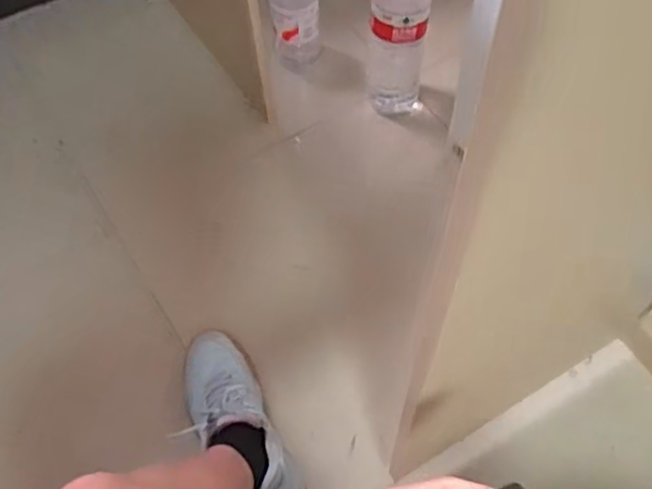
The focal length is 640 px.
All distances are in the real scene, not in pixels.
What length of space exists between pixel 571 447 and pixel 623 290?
9.28 inches

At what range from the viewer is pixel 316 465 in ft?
2.929

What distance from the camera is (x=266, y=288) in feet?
3.546

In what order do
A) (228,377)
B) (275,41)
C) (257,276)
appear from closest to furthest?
(228,377), (257,276), (275,41)

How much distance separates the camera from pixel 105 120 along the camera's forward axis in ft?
4.093

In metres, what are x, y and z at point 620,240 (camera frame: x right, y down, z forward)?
(0.407, -0.006, 0.845)

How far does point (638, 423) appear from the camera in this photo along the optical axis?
872 millimetres

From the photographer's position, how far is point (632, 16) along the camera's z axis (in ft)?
2.270

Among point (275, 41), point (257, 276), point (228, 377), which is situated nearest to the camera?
point (228, 377)

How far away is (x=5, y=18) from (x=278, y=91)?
1.925ft

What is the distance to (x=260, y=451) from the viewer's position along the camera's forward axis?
2.621ft

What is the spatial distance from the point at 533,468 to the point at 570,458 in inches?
2.12

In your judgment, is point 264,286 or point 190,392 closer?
point 190,392

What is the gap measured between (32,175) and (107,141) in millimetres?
140

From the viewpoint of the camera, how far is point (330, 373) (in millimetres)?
941

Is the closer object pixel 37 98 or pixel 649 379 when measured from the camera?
pixel 649 379

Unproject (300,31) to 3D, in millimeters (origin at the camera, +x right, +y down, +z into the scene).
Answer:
(-45, -403, 1216)

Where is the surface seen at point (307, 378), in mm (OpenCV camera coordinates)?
(-25, 194, 936)

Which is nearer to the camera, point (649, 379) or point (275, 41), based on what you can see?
point (649, 379)

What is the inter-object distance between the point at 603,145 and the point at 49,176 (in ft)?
3.068

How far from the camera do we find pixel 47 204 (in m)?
1.177

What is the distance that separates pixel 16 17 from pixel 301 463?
106.2 centimetres

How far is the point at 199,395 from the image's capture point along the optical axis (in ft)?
2.914
